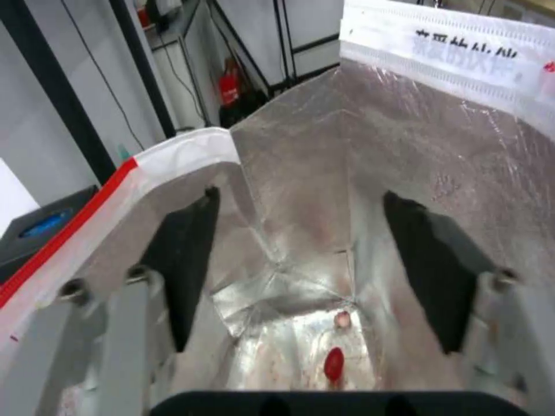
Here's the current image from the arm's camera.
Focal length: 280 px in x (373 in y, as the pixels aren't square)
Input: Along the camera's optical axis, how much farther is the spot at pixel (243, 59) than the spot at pixel (104, 165)? No need to be exact.
Output: 191 cm
Input: Give the depth of the spot at pixel (241, 82) relative to the camera. No need to be exact.
Output: 276 cm
Input: What's the z-distance of the spot at pixel (240, 50) from the camera? No need to be exact.
Output: 265 cm
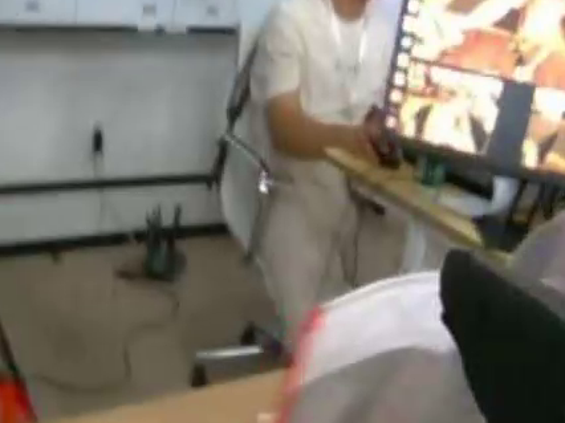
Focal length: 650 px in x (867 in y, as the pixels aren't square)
Input: Give the depth of the spot at pixel (202, 114) relative to the camera. No need to be exact.
Output: 338 cm
Input: What's the z-distance of the spot at pixel (85, 57) from the camera? No need to be exact.
Output: 292 cm
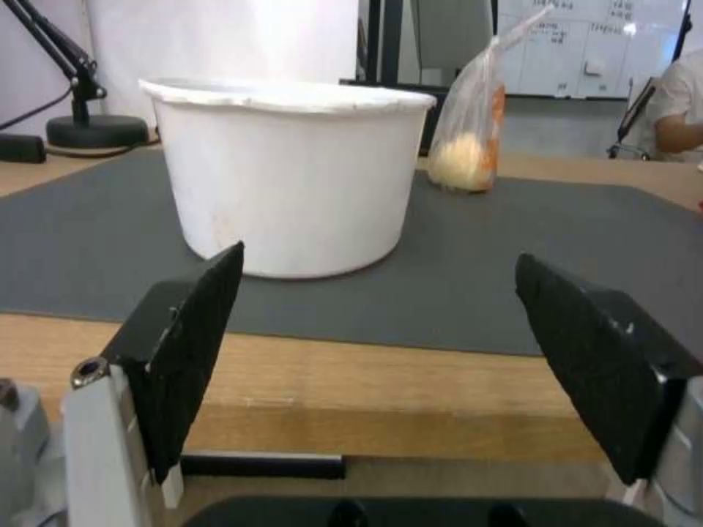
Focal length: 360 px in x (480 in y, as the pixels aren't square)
Input: Give the depth of the spot at pixel (444, 400) relative to the camera. No need to be exact.
Output: 17 cm
Input: What's the z-distance of the spot at pixel (60, 63) from the camera? No need to be exact.
Output: 57 cm
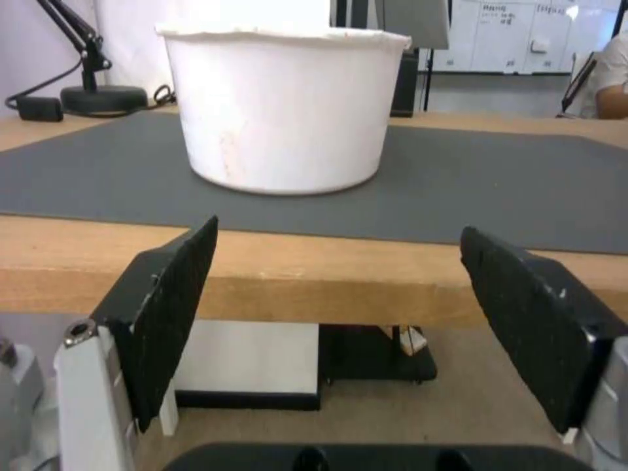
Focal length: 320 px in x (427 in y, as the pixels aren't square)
Input: Give the depth of the spot at pixel (510, 44) relative to the camera. No need to be exact.
Output: 272 cm
Input: What's the z-distance of the spot at pixel (45, 237) from the camera? No need to be exact.
Output: 20 cm
